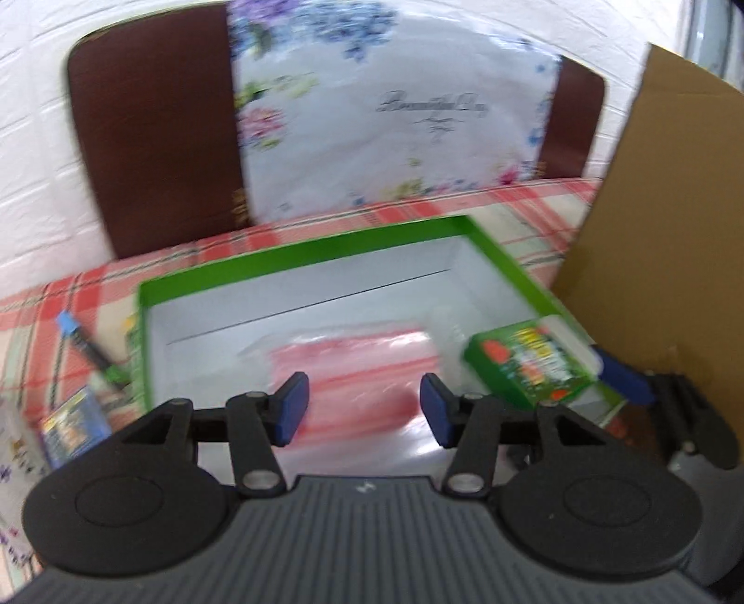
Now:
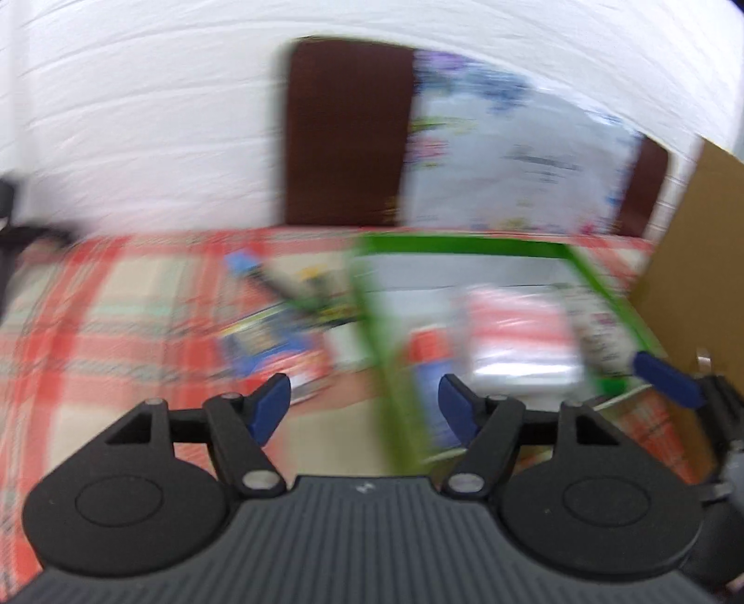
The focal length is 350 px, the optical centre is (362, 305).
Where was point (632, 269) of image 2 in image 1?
[567, 221]
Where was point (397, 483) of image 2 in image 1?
on the gripper
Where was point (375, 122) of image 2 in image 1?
[184, 110]
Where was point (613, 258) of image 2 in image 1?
[542, 210]
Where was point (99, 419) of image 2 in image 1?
out of view
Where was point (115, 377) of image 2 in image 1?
out of view
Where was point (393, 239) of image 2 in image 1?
[187, 276]
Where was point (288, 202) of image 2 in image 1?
[110, 234]
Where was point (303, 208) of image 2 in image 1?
[133, 234]
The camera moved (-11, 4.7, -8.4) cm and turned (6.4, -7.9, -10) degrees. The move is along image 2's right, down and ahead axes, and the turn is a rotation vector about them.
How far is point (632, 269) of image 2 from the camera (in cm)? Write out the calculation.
Match in image 1: (567, 221)
Lens distortion: too large to triangulate
Depth: about 49.3 cm
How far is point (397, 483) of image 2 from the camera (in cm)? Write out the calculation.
Match in image 1: it moves with the camera, so can't triangulate
Depth: about 6.2 cm
